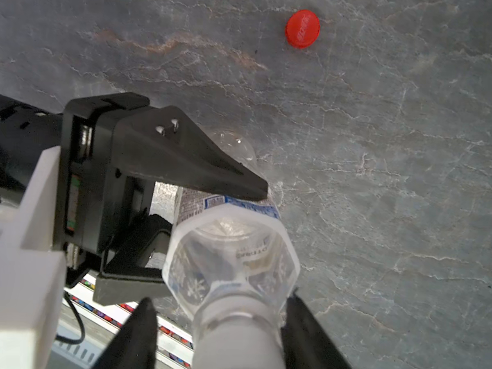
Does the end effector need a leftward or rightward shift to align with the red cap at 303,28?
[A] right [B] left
A
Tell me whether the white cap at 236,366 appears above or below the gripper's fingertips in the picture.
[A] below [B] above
A
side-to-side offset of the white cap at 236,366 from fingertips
Right 0.4 centimeters.
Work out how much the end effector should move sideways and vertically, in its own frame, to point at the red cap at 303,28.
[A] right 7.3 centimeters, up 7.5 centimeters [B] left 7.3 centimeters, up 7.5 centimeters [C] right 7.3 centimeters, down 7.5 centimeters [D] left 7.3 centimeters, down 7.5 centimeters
A
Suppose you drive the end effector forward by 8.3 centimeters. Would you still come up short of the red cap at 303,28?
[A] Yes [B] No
A
